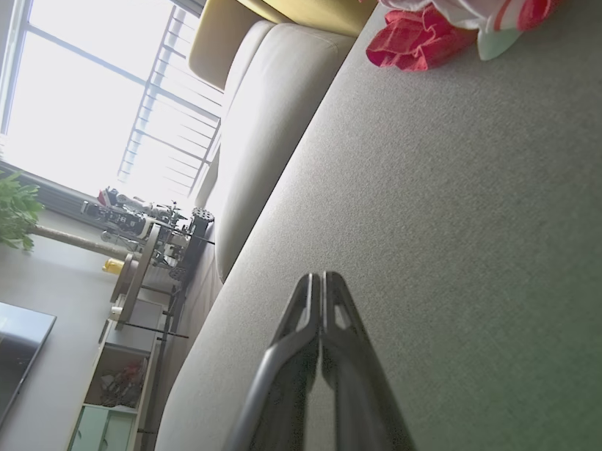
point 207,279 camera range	2.46 metres
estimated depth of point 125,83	3.23 metres
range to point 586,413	0.12 metres
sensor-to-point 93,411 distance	2.16 metres
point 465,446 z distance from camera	0.15 metres
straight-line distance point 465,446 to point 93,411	2.60 metres
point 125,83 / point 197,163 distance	0.93 metres
